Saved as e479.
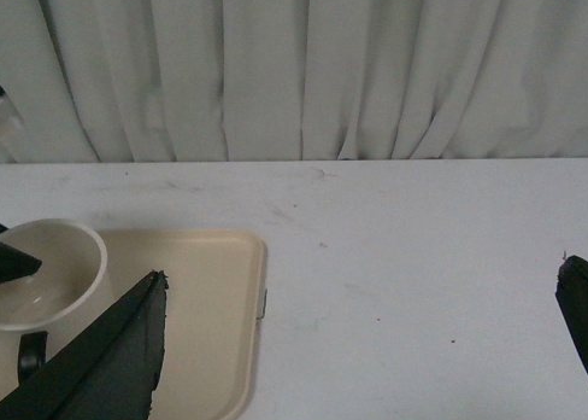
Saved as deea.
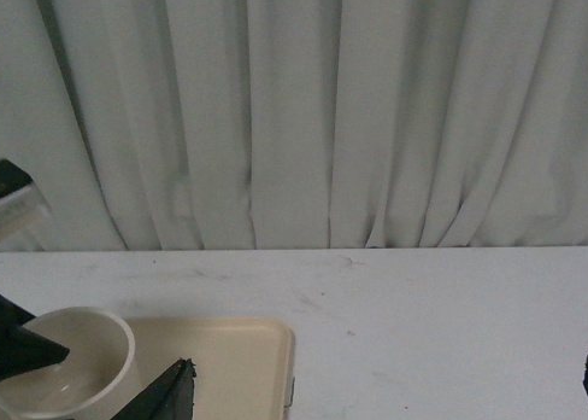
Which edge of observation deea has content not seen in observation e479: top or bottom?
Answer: Top.
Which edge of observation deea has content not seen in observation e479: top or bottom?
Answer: Top.
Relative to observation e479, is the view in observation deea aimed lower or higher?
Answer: Higher.
